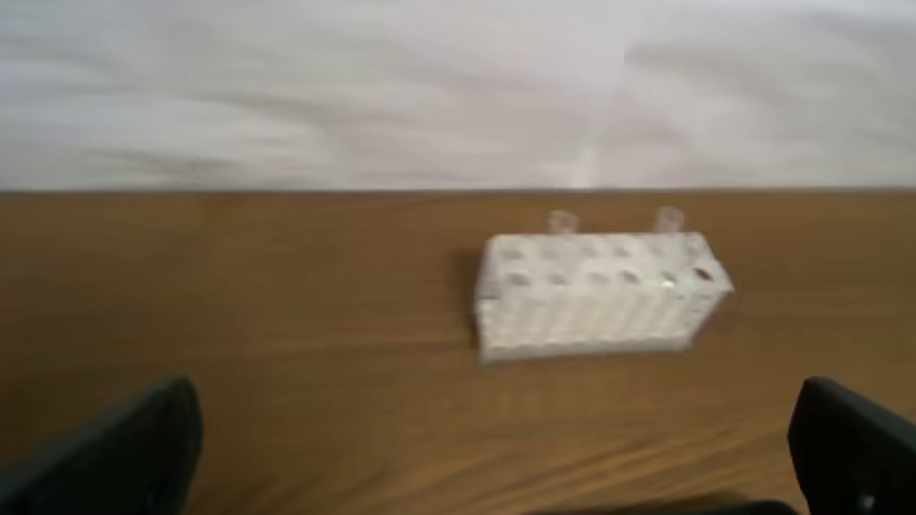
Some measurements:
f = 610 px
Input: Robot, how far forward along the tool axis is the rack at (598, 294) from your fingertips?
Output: 295 millimeters.
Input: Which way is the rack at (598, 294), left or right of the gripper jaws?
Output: Right.
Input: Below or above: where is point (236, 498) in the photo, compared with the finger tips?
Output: Below.
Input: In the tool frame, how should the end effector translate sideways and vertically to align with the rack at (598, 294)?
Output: Right 59 millimeters; down 193 millimeters.
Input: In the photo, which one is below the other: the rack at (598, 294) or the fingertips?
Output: The fingertips.
